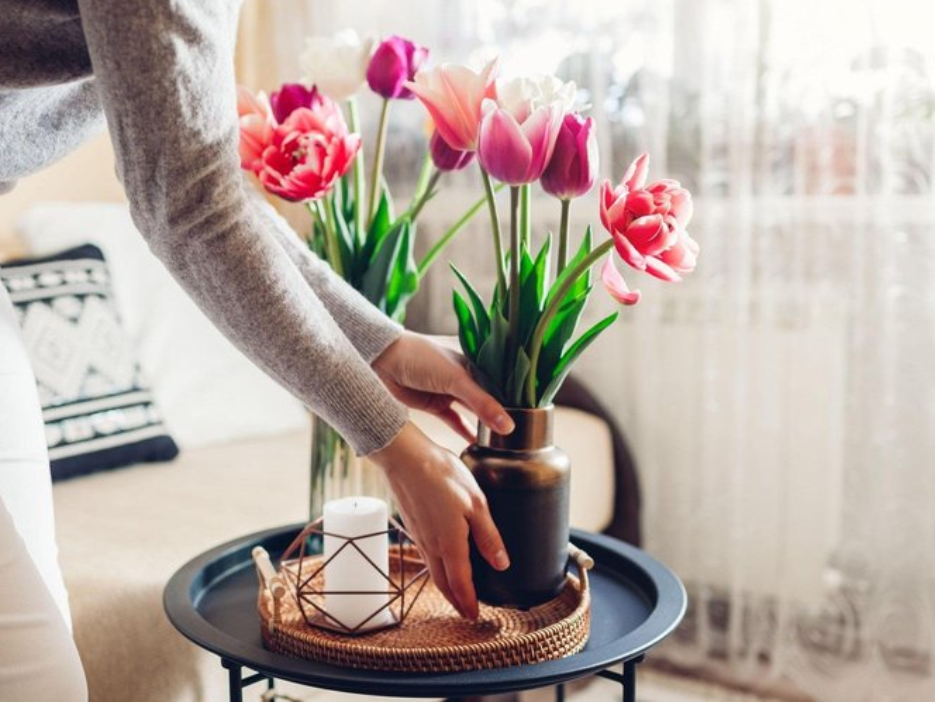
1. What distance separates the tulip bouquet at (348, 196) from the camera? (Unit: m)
1.785 metres
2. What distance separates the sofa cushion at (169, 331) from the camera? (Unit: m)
2.683 metres
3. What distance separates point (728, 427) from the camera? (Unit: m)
2.491 metres
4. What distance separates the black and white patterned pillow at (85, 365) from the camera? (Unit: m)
2.362 metres
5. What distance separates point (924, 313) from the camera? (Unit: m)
2.291 metres
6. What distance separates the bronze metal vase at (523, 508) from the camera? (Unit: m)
1.488 metres
